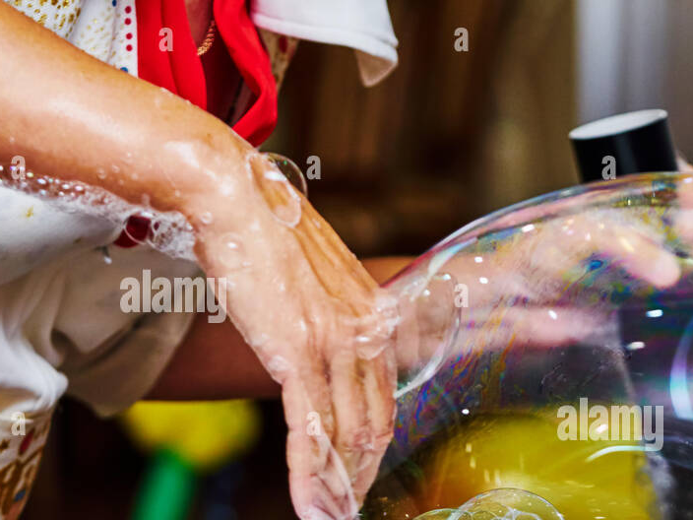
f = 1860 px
If I'm looking through this camera, how far away is the yellow balloon seen at (525, 469)? A rough figure will do.
Answer: 133 cm.
